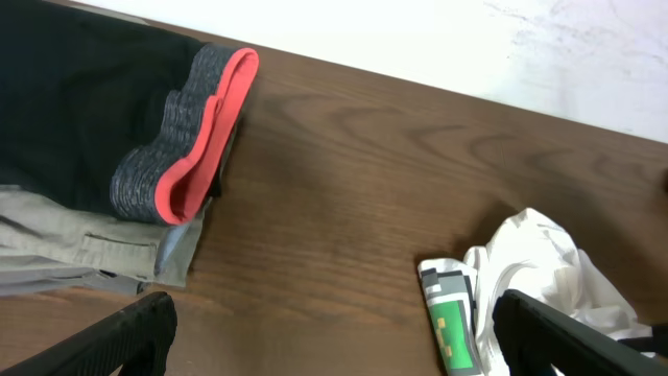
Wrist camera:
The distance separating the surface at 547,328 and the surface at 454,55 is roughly 48.1cm.
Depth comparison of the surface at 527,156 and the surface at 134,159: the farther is the surface at 527,156.
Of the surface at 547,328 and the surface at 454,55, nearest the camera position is the surface at 547,328.
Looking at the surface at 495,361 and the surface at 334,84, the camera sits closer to the surface at 495,361.
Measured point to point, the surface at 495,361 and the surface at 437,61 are 39.3cm apart.
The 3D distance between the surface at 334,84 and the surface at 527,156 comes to 32.1cm.
